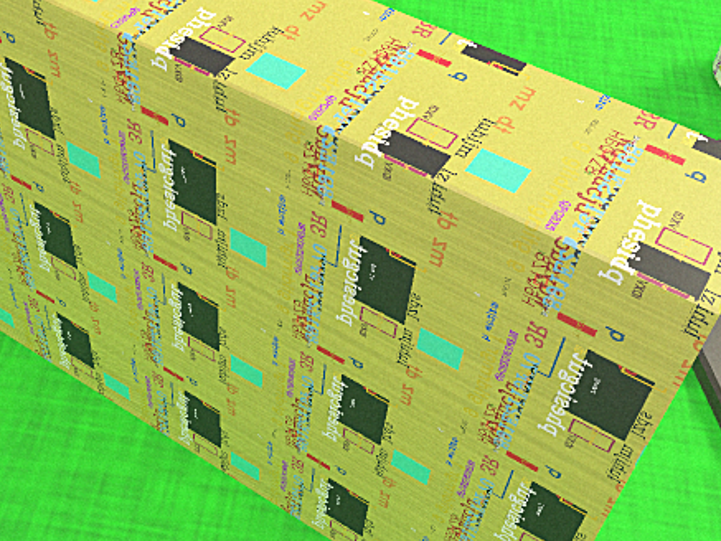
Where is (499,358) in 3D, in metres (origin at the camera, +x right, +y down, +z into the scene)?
(0.034, 0.022, 0.262)

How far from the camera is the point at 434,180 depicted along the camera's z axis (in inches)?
9.19

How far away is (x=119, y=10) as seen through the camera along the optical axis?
0.264 m

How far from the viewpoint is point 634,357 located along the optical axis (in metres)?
0.237

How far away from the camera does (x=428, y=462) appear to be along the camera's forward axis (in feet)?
1.024

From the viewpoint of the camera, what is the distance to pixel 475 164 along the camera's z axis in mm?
237

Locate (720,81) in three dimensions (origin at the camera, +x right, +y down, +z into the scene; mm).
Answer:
(195, -103, 569)

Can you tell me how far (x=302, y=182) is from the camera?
258mm

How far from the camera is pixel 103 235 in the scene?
329 mm

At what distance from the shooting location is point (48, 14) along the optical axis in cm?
26.8

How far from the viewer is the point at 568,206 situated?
23.1cm
